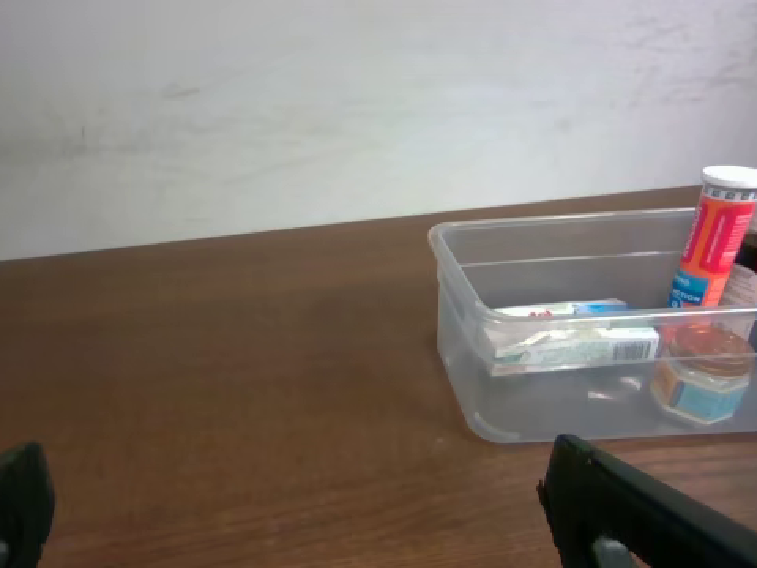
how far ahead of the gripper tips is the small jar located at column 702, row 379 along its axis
16.6 cm.
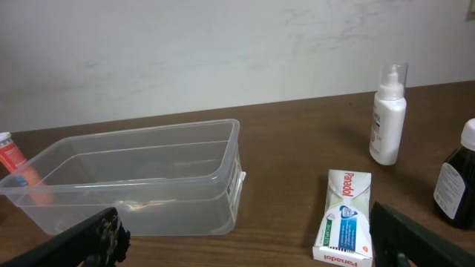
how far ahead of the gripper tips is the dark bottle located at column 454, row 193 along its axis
12.0 cm.
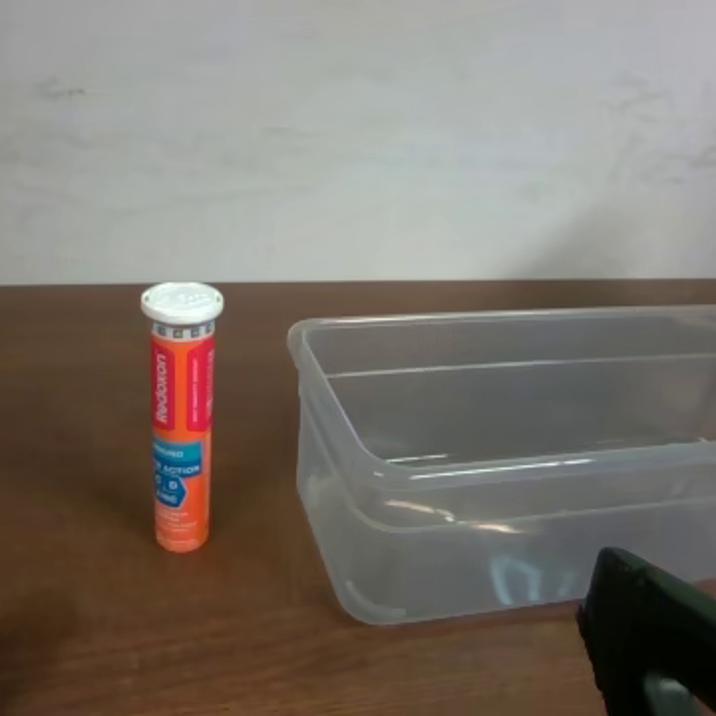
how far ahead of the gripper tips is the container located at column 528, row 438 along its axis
28.1 cm.
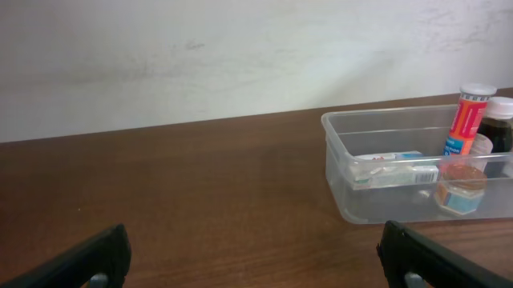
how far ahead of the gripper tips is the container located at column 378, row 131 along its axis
28.0 cm.
